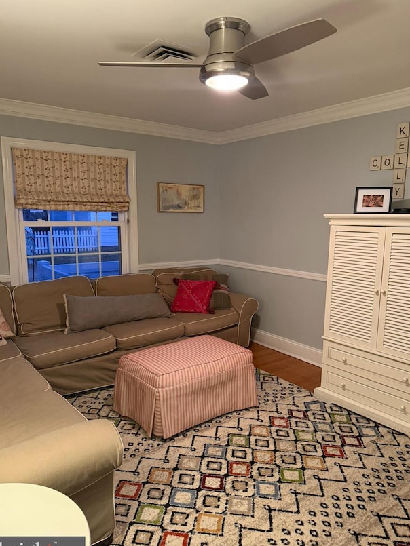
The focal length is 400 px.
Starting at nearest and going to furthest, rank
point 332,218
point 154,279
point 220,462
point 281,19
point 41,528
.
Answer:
1. point 41,528
2. point 281,19
3. point 220,462
4. point 332,218
5. point 154,279

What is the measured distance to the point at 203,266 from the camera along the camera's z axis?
507 cm

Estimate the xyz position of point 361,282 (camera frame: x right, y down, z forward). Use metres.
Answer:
(1.19, 0.07, 3.00)

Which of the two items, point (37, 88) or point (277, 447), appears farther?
point (37, 88)

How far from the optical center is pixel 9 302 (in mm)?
3473

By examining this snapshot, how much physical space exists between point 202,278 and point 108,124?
1.92 meters

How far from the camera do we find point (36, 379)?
2.50 meters

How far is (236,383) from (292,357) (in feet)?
4.89

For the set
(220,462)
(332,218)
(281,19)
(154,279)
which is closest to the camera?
(281,19)

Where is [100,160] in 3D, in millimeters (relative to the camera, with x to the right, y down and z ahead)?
(-1093, -1181, 4177)

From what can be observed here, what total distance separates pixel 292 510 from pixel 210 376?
1.00 m

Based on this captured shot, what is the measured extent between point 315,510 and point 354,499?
0.81ft

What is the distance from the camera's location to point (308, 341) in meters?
4.15

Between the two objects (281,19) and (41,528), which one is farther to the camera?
(281,19)

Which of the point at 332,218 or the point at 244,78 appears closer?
the point at 244,78

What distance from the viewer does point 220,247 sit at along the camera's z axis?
5.25 metres

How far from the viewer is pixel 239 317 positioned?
168 inches

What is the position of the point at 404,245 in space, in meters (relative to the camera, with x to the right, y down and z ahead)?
(1.37, -0.19, 2.71)

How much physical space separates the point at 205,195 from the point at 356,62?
269 cm

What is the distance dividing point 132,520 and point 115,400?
43.4 inches

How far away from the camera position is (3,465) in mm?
1444

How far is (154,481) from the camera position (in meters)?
2.28

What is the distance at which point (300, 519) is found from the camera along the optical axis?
2.00 m
